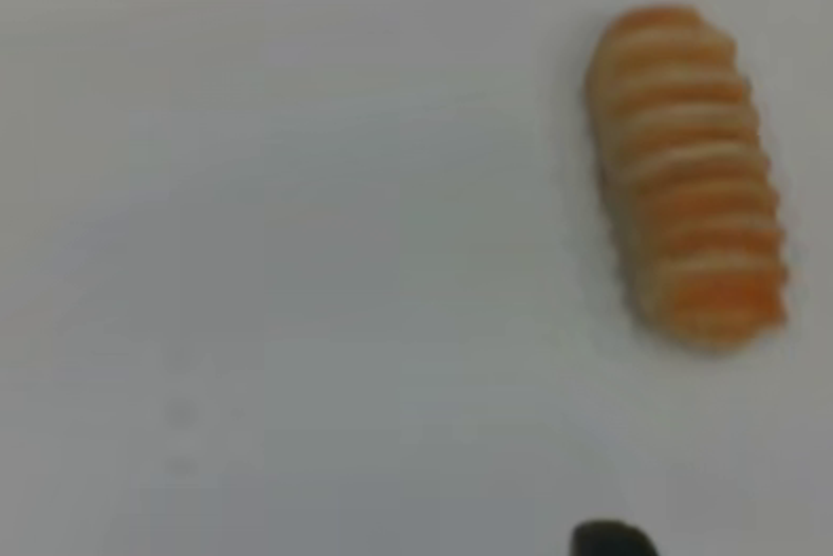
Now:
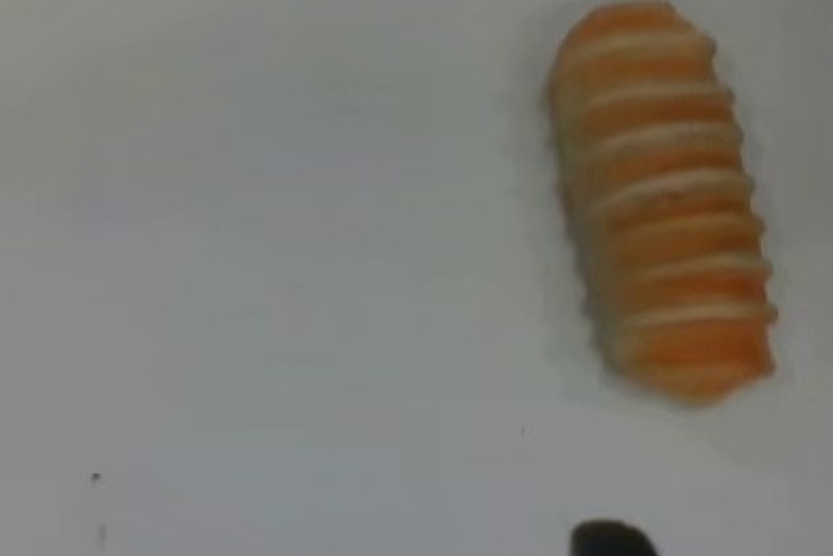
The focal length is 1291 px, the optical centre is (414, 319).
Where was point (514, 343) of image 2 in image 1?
[553, 302]
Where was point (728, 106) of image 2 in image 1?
[745, 94]
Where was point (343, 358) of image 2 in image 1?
[398, 313]
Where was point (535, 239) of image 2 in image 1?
[573, 213]
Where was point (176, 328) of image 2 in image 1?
[250, 286]
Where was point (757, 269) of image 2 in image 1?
[772, 230]
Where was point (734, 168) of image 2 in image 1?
[751, 144]
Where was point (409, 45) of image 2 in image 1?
[461, 47]
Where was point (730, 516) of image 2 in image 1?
[749, 456]
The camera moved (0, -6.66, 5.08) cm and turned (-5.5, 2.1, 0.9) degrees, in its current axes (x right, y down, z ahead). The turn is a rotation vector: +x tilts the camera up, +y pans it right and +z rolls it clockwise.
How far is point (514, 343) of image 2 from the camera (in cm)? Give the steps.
In image 1: (553, 302)
Lens distortion: small
With the camera's turn undone = (553, 302) rotated by (5.5, -2.1, -0.9) degrees = (505, 176)
Shift in y = 176 - 343 = -167 px
Pixels from centre = 176 - 319 = -143 px
Depth = (focal length * move down - pixels from centre * move ahead) / shift = (1291 * (-6.66) - (-143) * 5.08) / (-167) = (-8598.06 - (-726.44)) / (-167) = -7871.62 / (-167) = 47.1 cm
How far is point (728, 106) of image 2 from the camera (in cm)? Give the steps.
In image 1: (745, 94)
Lens distortion: small
With the camera's turn undone = (745, 94) rotated by (5.5, -2.1, -0.9) degrees = (697, -39)
Shift in y = -39 - 106 = -145 px
Pixels from centre = -39 - 319 = -358 px
Depth = (focal length * move down - pixels from centre * move ahead) / shift = (1291 * (-6.66) - (-358) * 5.08) / (-145) = (-8598.06 - (-1818.64)) / (-145) = -6779.42 / (-145) = 46.8 cm
